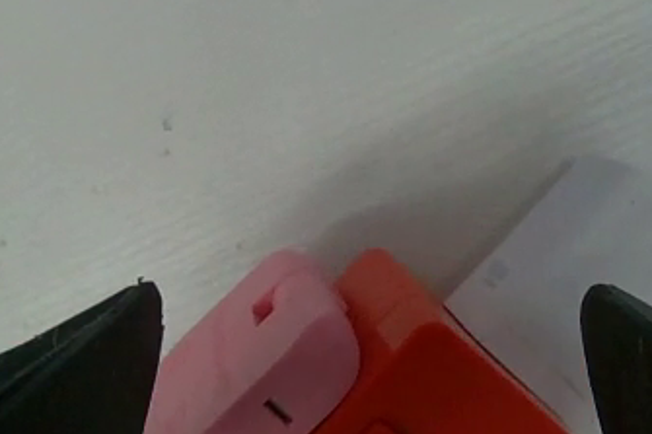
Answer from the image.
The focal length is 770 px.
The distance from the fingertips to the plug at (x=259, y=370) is 26 mm.
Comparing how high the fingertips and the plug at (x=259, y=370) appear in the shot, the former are higher.
